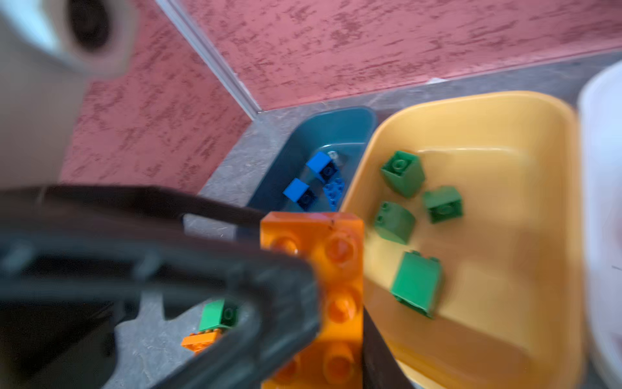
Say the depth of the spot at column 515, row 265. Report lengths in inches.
It's roughly 7.2 in from the lens.
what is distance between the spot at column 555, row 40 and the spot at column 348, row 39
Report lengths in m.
That's roughly 0.290 m.
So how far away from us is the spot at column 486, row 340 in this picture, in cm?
I'd say 16.8 cm.
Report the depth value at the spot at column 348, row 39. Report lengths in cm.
About 41.5 cm.
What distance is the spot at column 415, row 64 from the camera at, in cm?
39.2 cm, roughly.
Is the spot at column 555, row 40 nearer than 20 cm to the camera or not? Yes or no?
No
